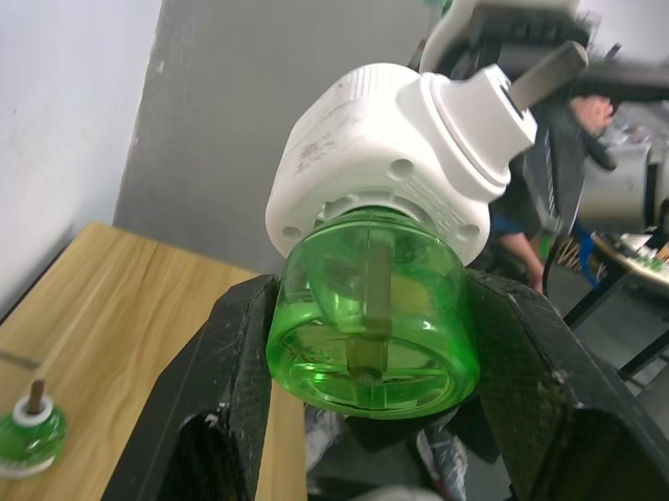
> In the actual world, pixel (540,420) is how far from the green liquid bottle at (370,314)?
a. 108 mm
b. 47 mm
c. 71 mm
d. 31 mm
d
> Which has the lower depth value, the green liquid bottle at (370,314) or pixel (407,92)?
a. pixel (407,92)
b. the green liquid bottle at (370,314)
b
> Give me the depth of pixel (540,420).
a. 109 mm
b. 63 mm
b
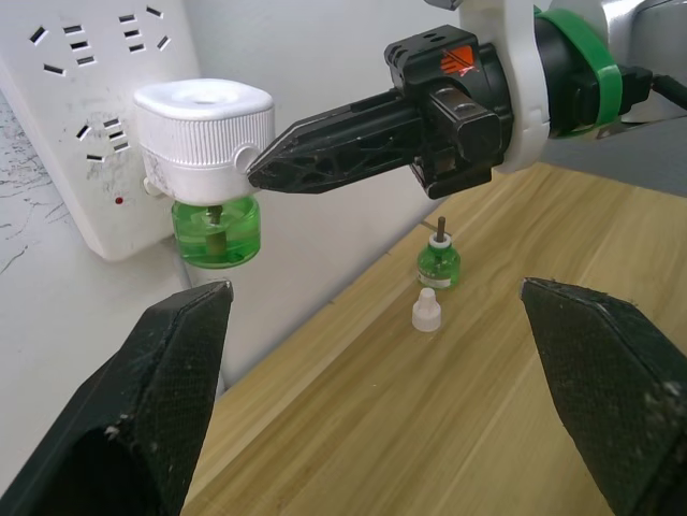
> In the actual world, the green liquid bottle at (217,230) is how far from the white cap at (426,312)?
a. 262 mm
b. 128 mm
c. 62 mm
a
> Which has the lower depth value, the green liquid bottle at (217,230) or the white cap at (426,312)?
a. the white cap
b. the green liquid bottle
b
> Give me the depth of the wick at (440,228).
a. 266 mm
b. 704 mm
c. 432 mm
c
